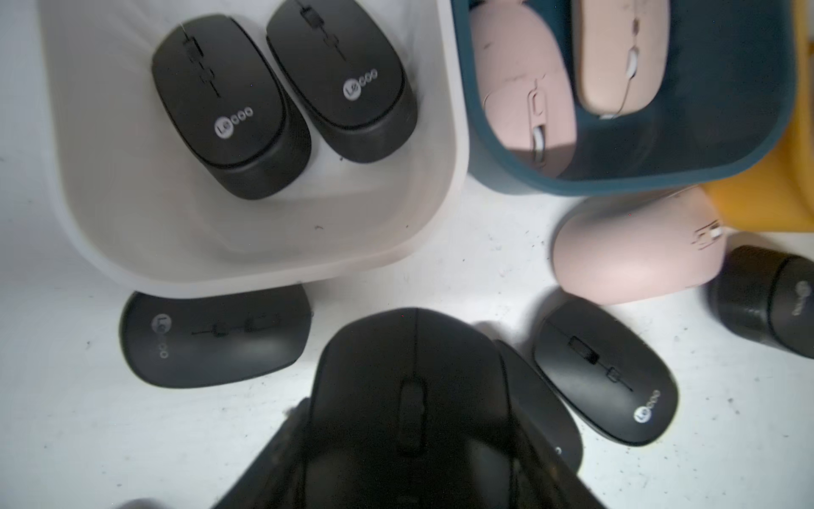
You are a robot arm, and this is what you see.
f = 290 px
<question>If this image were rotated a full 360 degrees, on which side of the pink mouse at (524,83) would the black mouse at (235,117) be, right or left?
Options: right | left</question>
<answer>left</answer>
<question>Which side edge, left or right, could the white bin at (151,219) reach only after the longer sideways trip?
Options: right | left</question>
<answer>right</answer>
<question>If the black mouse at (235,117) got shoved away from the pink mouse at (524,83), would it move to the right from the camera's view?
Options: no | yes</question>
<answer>no</answer>
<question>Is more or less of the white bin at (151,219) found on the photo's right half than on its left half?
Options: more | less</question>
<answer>less</answer>
